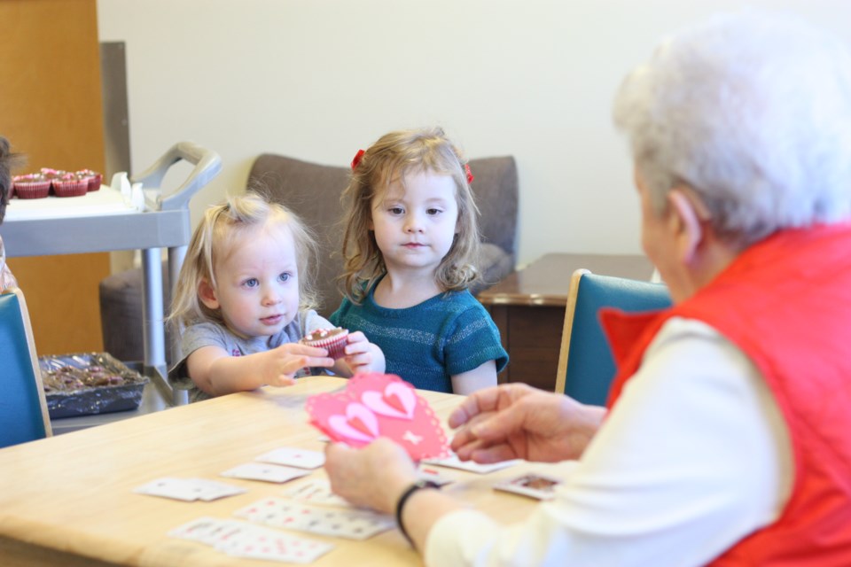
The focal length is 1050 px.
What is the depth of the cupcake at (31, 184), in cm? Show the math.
Endpoints: (12, 186), (50, 186)
Real span ≈ 9.6 cm
Apparent span = 50 - 12 = 38 px
Depth = focal length * real span / apparent span = 1050 * 9.6 / 38 = 265.3 cm
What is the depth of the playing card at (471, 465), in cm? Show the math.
Endpoints: (424, 460), (507, 467)
Real span ≈ 10.8 cm
Apparent span = sqrt((507 - 424)^2 + (467 - 460)^2) = 83 px
Depth = focal length * real span / apparent span = 1050 * 10.8 / 83 = 136.6 cm
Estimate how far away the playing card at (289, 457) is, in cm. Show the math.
Endpoints: (256, 457), (321, 466)
Real span ≈ 8.7 cm
Apparent span = sqrt((321 - 256)^2 + (466 - 457)^2) = 66 px
Depth = focal length * real span / apparent span = 1050 * 8.7 / 66 = 138.4 cm
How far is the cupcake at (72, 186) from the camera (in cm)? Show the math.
Endpoints: (51, 184), (88, 184)
Real span ≈ 9.3 cm
Apparent span = 88 - 51 = 37 px
Depth = focal length * real span / apparent span = 1050 * 9.3 / 37 = 263.9 cm
